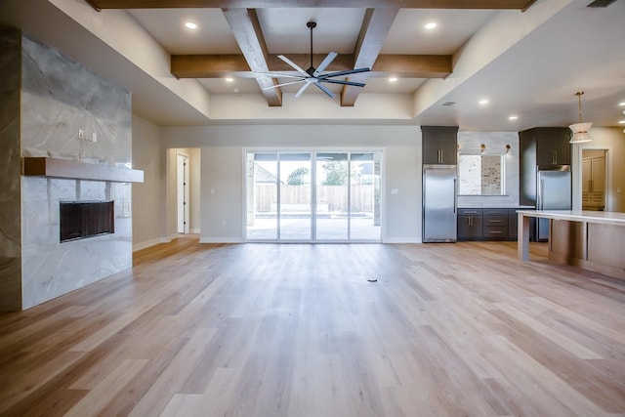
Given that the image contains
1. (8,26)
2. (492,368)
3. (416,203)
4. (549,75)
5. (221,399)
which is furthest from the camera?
(416,203)

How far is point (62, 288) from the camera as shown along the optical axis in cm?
323

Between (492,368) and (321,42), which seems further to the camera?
(321,42)

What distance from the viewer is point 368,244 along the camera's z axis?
6613 mm

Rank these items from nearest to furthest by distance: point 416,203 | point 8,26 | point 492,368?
point 492,368 → point 8,26 → point 416,203

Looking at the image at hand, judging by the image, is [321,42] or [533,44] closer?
[533,44]

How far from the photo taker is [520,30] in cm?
305

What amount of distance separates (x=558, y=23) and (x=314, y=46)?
2.81 meters

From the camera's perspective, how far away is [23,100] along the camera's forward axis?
2816 mm

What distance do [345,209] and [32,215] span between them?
5319 mm

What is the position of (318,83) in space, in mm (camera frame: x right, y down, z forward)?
(92, -1819, 4281)

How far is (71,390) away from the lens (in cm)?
161

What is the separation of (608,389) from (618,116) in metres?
7.18

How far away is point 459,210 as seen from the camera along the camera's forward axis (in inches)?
276

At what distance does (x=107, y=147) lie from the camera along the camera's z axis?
399cm

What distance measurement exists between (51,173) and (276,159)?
443 cm

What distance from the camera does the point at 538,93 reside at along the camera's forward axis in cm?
470

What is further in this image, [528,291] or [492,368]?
[528,291]

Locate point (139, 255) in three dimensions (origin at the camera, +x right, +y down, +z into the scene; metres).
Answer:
(-3.21, 0.87, 5.45)

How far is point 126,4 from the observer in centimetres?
289

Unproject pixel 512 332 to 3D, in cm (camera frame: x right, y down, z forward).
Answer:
(156, 97, 230)

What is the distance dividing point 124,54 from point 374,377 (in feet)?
13.5

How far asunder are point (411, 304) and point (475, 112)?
4.59 m
